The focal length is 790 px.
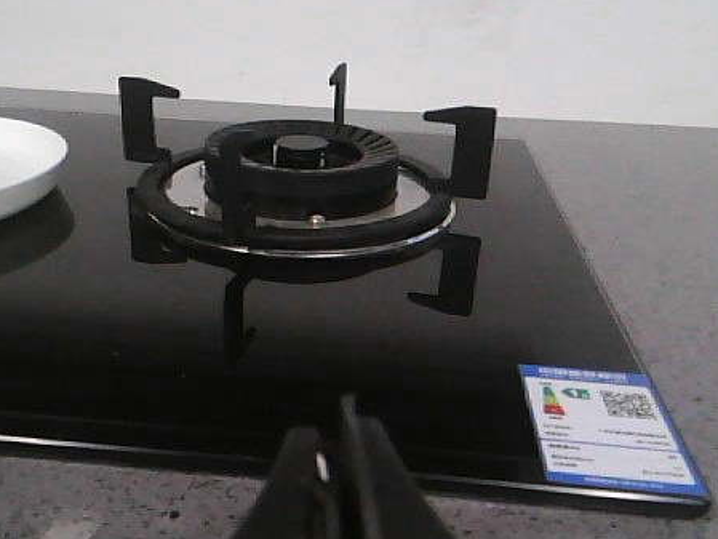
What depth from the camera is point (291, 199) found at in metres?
0.395

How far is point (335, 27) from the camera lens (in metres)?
0.684

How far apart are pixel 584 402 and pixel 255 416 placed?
11.3cm

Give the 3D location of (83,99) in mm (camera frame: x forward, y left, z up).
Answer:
(676, 239, 147)

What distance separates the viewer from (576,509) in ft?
0.772

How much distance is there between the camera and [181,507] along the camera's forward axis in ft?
0.735

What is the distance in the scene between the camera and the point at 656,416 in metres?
0.270

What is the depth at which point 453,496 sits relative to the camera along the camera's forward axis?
236 millimetres

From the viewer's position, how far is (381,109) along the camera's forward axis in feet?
2.336

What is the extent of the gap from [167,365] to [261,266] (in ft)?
0.303

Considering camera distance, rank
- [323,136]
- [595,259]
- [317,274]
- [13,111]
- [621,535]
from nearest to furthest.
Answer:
[621,535]
[317,274]
[595,259]
[323,136]
[13,111]

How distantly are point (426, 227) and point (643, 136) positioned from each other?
0.330m

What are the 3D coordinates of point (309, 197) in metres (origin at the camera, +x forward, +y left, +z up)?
(0.396, 0.025, 0.036)

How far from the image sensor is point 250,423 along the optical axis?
25.4 cm

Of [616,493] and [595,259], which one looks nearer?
[616,493]

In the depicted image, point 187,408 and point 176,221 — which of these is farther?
point 176,221

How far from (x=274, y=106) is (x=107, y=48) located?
6.20 inches

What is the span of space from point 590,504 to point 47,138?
372 millimetres

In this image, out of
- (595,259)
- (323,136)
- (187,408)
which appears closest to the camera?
(187,408)

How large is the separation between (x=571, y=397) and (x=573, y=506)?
52 millimetres

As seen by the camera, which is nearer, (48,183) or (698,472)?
(698,472)

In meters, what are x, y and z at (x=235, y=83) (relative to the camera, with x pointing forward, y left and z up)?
(0.708, 0.111, 0.168)

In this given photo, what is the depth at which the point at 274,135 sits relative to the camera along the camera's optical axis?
1.515 feet
